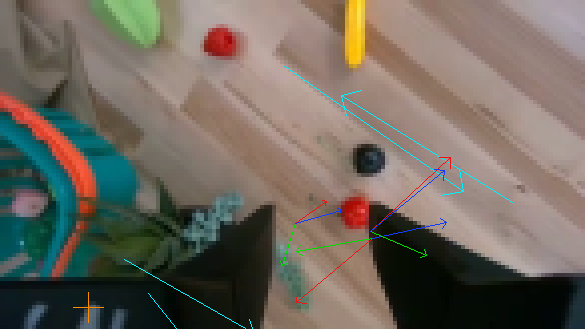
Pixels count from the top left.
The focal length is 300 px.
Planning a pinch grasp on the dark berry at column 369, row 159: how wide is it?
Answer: 1.0 inches.
